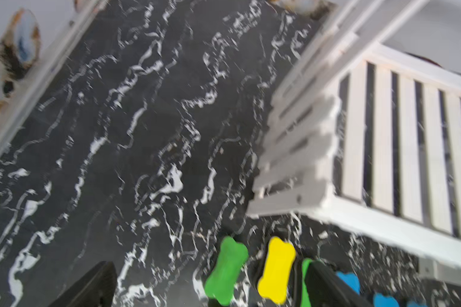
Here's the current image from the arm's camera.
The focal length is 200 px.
Operator: Quick check: the yellow eraser at pixel column 281, row 254 or the green eraser at pixel column 233, row 255, which is closer to the claw?
1: the yellow eraser
2: the green eraser
Robot: 2
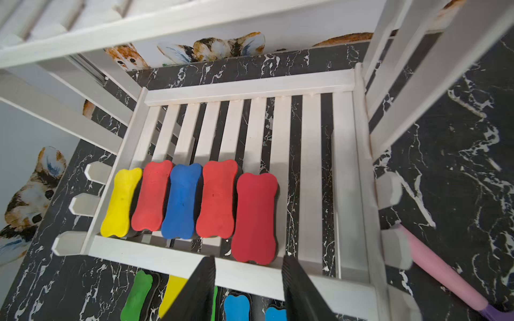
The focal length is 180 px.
Operator: Quick check: the red-topped eraser at pixel column 215, row 223 or the red eraser at pixel column 254, row 243, which is closer to the claw?
1: the red-topped eraser
2: the red eraser
Robot: 2
